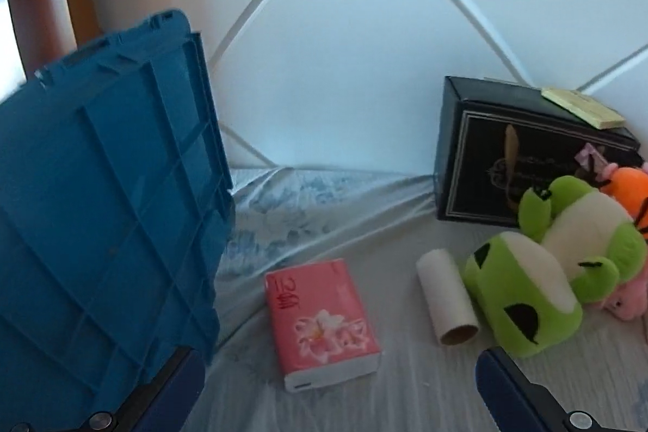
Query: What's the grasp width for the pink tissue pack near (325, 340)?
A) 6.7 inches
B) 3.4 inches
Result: B) 3.4 inches
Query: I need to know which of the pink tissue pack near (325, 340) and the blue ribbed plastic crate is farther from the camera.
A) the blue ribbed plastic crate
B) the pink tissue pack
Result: B) the pink tissue pack
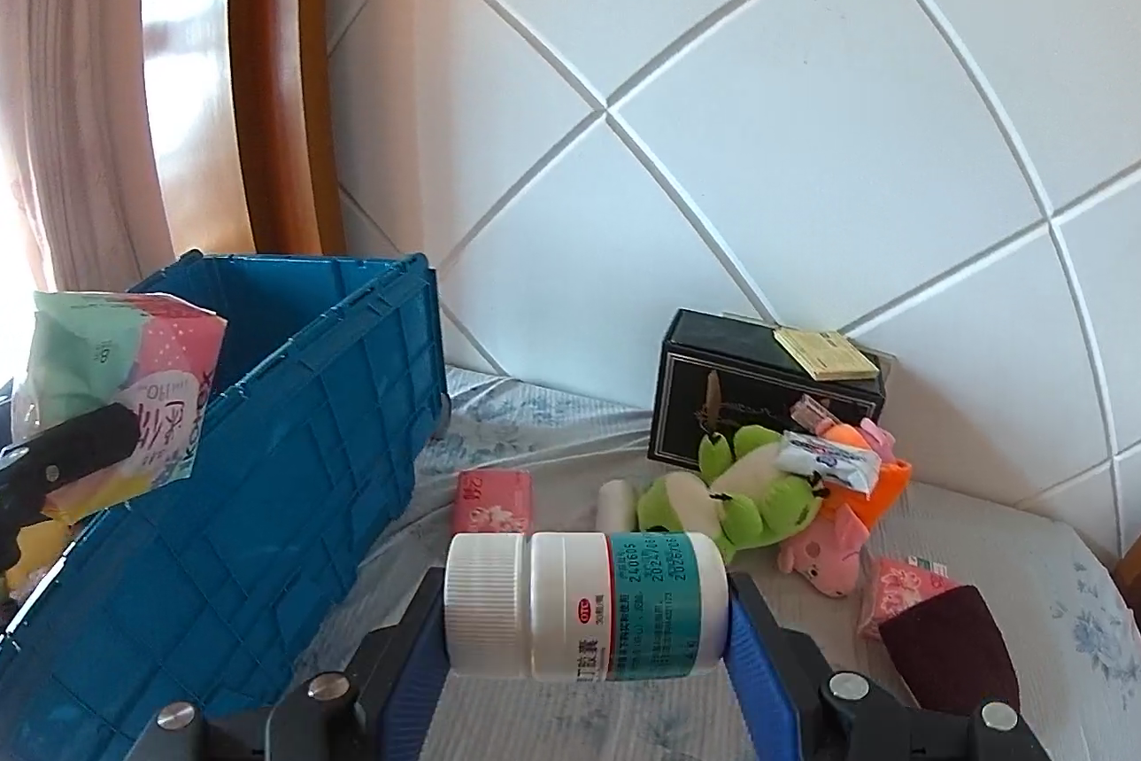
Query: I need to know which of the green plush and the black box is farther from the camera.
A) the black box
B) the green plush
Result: A) the black box
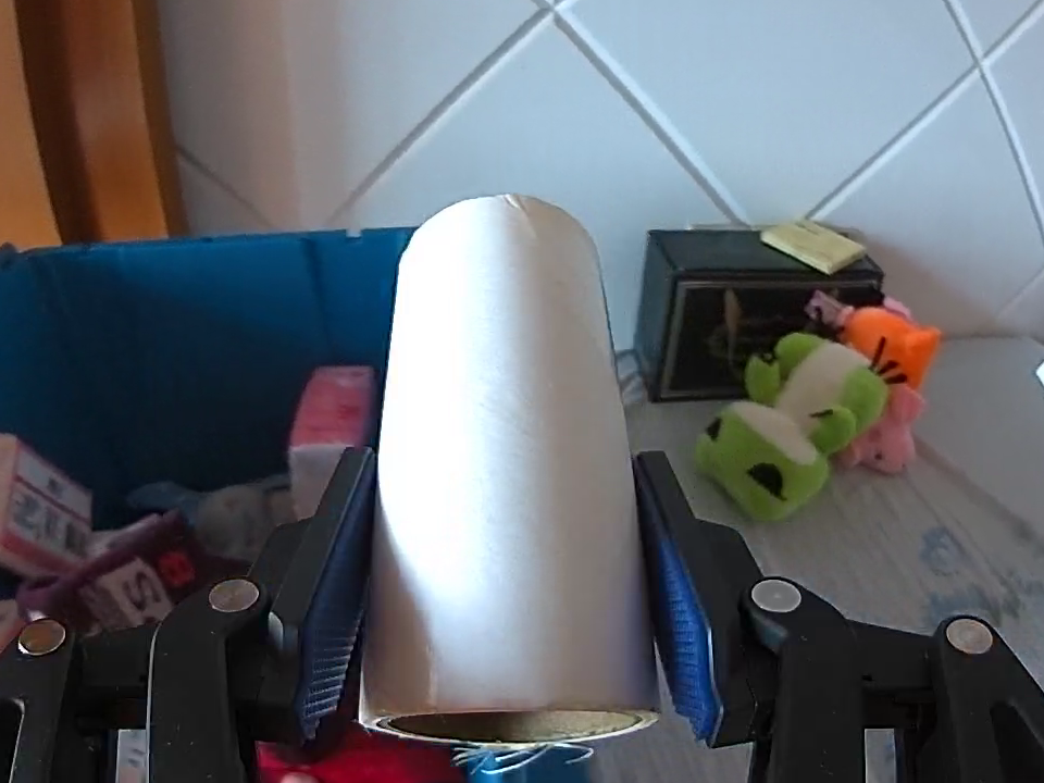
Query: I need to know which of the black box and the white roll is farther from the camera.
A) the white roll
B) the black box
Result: B) the black box
